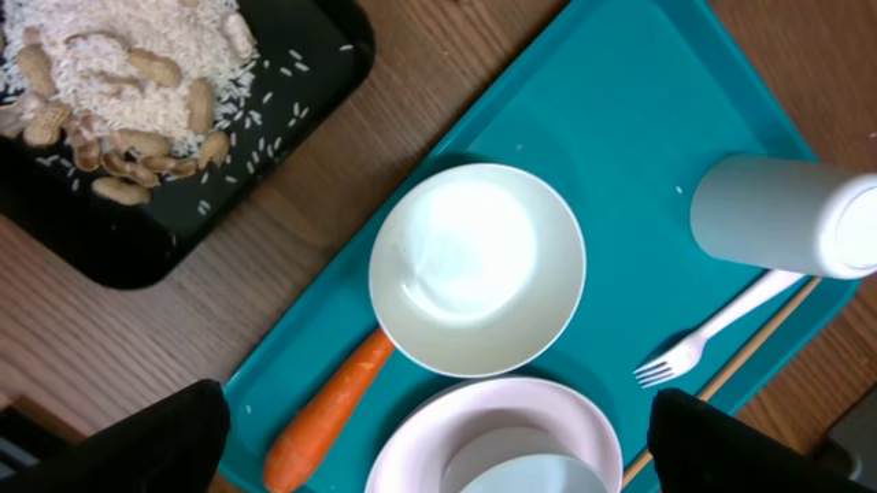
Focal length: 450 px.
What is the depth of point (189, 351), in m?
0.274
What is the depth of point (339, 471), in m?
0.307
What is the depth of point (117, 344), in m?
0.265
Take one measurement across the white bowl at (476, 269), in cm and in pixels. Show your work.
Real size ≈ 11.9 cm
Edges: (370, 271), (584, 271)
Apparent size = 584 − 370 = 214 px
